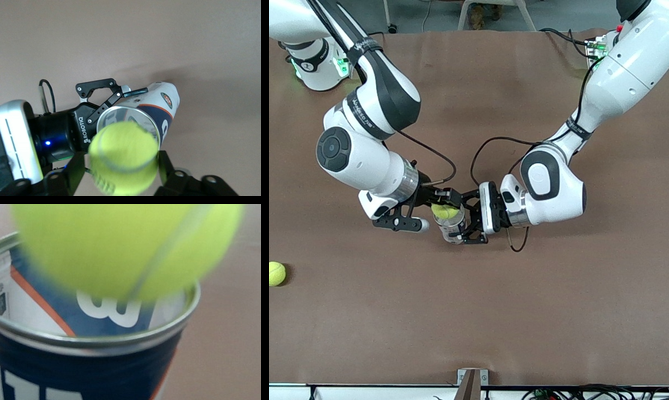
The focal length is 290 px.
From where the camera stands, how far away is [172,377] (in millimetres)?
339

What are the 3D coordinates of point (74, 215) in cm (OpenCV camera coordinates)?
(-1.6, -2.4, 8.0)

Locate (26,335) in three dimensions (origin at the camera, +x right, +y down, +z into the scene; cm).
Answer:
(-2.7, 0.9, 7.3)

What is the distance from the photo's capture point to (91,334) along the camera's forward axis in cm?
13.9

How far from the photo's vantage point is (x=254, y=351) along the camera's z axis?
0.404 metres

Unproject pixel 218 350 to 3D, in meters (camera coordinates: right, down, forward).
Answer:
(0.111, 0.062, 0.393)

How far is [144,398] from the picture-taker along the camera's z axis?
0.094 m

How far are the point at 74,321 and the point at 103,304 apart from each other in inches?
0.70

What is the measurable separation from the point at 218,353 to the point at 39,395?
1.107 feet

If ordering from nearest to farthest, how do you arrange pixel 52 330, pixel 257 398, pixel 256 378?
pixel 52 330, pixel 257 398, pixel 256 378

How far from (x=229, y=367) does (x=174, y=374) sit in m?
0.073

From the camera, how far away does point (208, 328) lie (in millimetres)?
428

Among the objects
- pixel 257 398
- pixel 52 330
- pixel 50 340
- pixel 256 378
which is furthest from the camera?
pixel 256 378

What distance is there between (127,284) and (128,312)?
4.5cm

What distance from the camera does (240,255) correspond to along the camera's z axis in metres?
0.675

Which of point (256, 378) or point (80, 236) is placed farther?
point (256, 378)

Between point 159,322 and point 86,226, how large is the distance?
0.176ft

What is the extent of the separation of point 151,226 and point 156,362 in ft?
0.128

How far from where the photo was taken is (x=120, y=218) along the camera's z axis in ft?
0.261

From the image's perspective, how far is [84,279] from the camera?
88 millimetres

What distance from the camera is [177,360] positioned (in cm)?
36.4

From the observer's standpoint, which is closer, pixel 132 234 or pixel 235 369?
pixel 132 234

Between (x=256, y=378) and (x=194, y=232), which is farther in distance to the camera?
(x=256, y=378)
